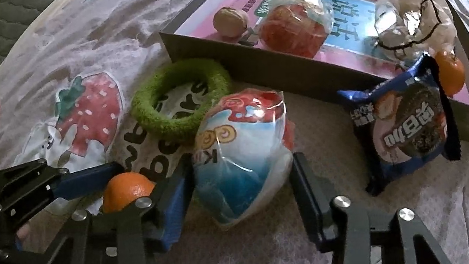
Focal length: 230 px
If the robot picked up the wrapped red snack at (294, 27), it would carry it to the crumpled white bag at (412, 19) by moving it to the right in the frame.
the blue-and-white snack bag at (242, 156) is the destination; in depth from the camera, the box at (209, 54) goes closer
The side of the image the crumpled white bag at (412, 19) must move toward to reach the box at (209, 54) is the left.
